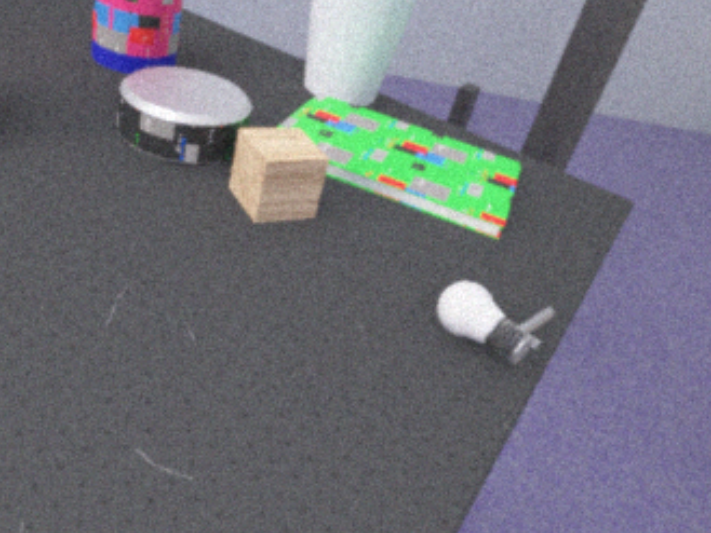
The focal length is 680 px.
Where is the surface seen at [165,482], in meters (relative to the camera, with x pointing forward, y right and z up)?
(0.239, -0.067, -0.077)

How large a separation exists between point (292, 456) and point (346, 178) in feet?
0.794

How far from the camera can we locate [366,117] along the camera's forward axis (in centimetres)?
54.4

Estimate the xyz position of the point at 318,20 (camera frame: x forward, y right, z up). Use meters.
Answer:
(0.551, -0.030, 0.198)

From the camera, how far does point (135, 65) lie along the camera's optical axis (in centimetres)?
52.2

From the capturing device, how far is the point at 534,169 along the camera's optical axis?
0.567 metres

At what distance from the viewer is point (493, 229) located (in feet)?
1.481

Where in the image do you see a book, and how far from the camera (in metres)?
(411, 165), 0.491 metres

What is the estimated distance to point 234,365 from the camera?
0.968 ft

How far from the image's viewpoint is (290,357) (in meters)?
0.309

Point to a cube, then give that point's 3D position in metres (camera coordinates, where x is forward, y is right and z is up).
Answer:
(277, 173), at (0.381, -0.044, 0.052)

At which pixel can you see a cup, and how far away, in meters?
[357,22], 0.535 meters

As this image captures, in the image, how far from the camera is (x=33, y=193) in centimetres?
36.1

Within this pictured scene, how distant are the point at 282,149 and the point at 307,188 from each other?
28mm

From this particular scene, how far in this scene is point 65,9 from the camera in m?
0.609
